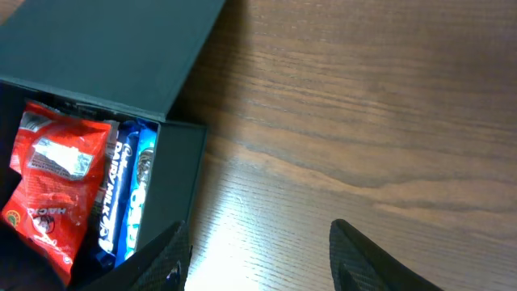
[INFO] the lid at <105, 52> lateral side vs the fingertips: left
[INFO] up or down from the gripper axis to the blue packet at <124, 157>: down
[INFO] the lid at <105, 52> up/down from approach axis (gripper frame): up 5.0 cm
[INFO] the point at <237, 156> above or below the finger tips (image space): above
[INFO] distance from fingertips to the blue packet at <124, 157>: 19.3 cm
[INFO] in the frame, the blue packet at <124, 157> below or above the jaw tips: above
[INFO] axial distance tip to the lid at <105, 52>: 15.6 cm
